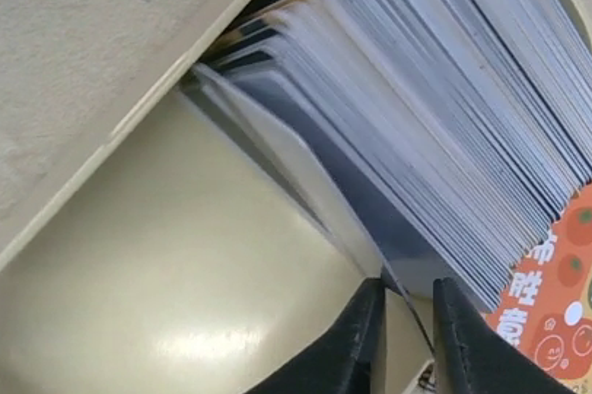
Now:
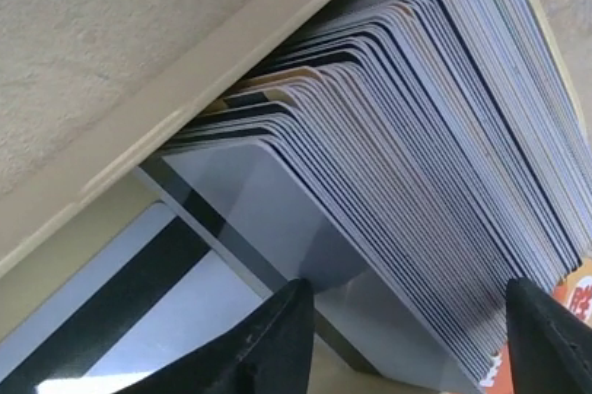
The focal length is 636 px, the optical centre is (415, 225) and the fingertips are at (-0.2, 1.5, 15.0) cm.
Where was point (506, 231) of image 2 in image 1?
[510, 142]
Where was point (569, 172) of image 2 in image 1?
[570, 79]
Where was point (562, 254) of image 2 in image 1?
[572, 164]
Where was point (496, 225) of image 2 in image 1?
[499, 137]
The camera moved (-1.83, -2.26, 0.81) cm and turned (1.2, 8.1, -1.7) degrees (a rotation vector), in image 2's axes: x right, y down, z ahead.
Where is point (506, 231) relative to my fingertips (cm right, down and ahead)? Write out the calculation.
Same point in image 1: (510, 142)
Lens distortion: small
Corrected for the turn = (510, 142) rotated by (-1.2, -8.1, 1.7) degrees = (421, 158)
Parallax in x = 421 - 506 = -85 px
Pixels from centre = 421 - 415 = 6 px
Depth = (focal length × move right - pixels from centre × move ahead) / parallax = (636 × (-1.83) - 6 × 0.81) / (-85) = (-1163.88 - 4.86) / (-85) = -1168.74 / (-85) = 13.7 cm
Right of the camera = (x - centre x) × depth / focal length = (506 - 415) × 13.7 / 636 = 2.0 cm
Down from the camera = (y - centre y) × depth / focal length = (231 - 225) × 13.7 / 636 = 0.1 cm
Offset = (right, down, depth) - fingertips = (2.0, 0.1, 13.7) - (-0.2, 1.5, 15.0) = (2.2, -1.4, -1.3) cm
Between the fingers? no
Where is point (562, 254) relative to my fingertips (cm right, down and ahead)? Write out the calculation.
Same point in image 1: (572, 164)
Lens distortion: small
Corrected for the turn = (572, 164) rotated by (-1.2, -8.1, 1.7) degrees = (481, 182)
Parallax in x = 481 - 562 = -81 px
Pixels from centre = 481 - 415 = 66 px
Depth = (focal length × move right - pixels from centre × move ahead) / parallax = (636 × (-1.83) - 66 × 0.81) / (-81) = (-1163.88 - 53.46) / (-81) = -1217.34 / (-81) = 15.0 cm
Right of the camera = (x - centre x) × depth / focal length = (562 - 415) × 15.0 / 636 = 3.5 cm
Down from the camera = (y - centre y) × depth / focal length = (254 - 225) × 15.0 / 636 = 0.7 cm
Offset = (right, down, depth) - fingertips = (3.5, 0.7, 15.0) - (-0.2, 1.5, 15.0) = (3.7, -0.8, 0.0) cm
Between the fingers? maybe
